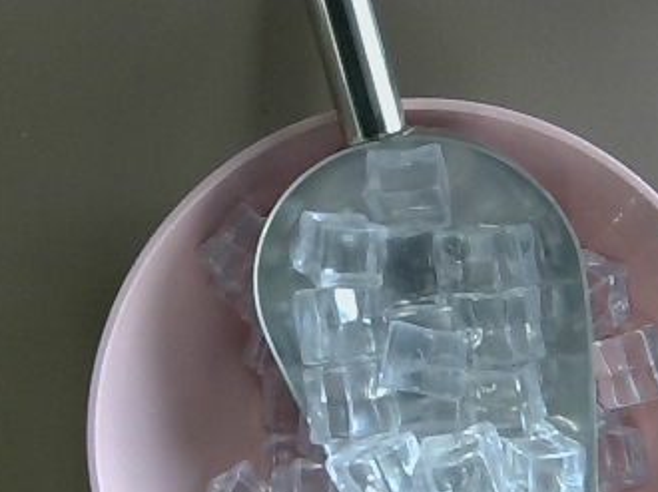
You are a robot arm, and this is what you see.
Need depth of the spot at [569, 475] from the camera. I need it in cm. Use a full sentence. The distance between the lens and the spot at [569, 475] is 27 centimetres.
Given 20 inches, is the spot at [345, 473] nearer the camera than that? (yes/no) Yes.
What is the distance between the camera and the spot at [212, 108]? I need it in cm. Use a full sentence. Relative to the camera, the spot at [212, 108] sits at a depth of 38 centimetres.
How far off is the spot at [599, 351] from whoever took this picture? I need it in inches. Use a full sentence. The distance between the lens and the spot at [599, 351] is 12 inches.
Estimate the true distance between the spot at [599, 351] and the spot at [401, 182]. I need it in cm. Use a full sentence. The vector from the spot at [599, 351] to the spot at [401, 182] has a length of 10 centimetres.
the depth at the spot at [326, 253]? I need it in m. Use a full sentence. The estimated depth of the spot at [326, 253] from the camera is 0.28 metres.
